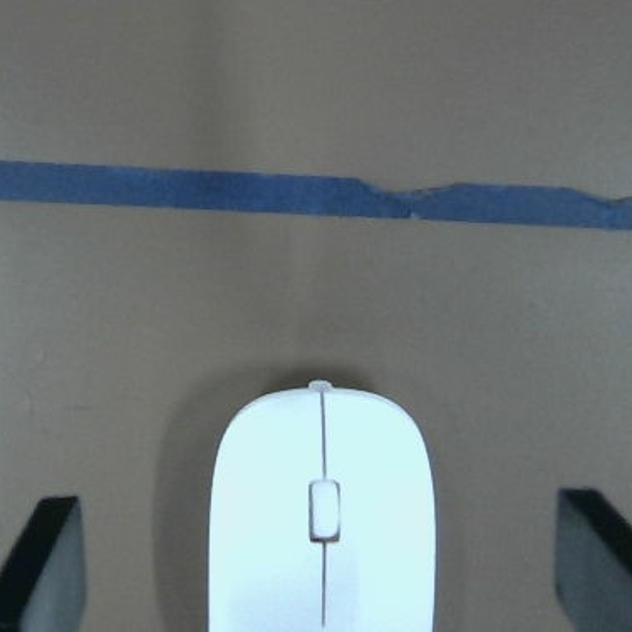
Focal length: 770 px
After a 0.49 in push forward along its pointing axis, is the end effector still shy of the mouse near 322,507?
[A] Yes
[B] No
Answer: A
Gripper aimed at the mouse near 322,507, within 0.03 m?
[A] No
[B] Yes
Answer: B
